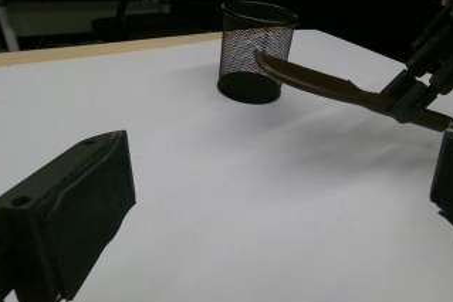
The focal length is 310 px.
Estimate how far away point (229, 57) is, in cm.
35.1
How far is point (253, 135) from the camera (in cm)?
31.9
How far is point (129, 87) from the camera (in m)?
0.360
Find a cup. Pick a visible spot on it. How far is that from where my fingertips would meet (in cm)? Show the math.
Where the fingertips would meet: at (290, 147), depth ≈ 11.2 cm
Cup: at (259, 23), depth ≈ 31.6 cm
Forward = object depth - fingertip depth = 31.6 - 11.2 = 20.4 cm
Right of the fingertips ≈ -1.3 cm
Down from the fingertips ≈ -12.4 cm
Total distance = sqrt(forward^2 + right^2 + down^2) = sqrt(20.4^2 + (-1.3)^2 + (-12.4)^2) = 23.9 cm
